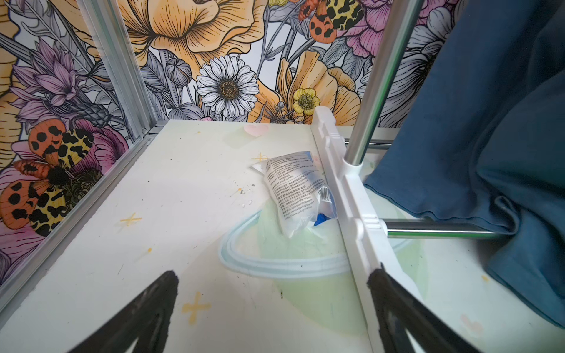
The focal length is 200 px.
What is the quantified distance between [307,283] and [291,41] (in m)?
0.364

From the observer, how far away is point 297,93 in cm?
42.0

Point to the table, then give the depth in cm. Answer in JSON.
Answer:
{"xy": [153, 199], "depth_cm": 27.1}

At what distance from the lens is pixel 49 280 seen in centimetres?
18.9

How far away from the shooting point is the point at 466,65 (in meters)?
0.270

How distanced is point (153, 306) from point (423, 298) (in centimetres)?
23.3

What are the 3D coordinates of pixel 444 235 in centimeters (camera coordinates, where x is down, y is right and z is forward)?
(6.6, 18.4, 21.7)

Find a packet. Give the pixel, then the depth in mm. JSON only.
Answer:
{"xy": [293, 189], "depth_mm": 244}

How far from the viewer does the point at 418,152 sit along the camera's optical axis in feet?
1.052

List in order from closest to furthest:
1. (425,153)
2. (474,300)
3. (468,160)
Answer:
1. (474,300)
2. (468,160)
3. (425,153)

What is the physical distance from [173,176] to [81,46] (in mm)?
236

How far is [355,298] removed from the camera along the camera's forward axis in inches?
7.38

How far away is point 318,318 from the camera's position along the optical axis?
6.87 inches

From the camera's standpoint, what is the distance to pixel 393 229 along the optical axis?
8.28 inches

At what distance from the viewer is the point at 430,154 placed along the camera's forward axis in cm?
31.5

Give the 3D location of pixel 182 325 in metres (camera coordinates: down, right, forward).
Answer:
(0.122, -0.079, 0.167)

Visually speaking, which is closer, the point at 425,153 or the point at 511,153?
the point at 511,153

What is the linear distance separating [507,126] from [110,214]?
0.459 meters

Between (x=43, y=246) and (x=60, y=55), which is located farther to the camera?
(x=60, y=55)
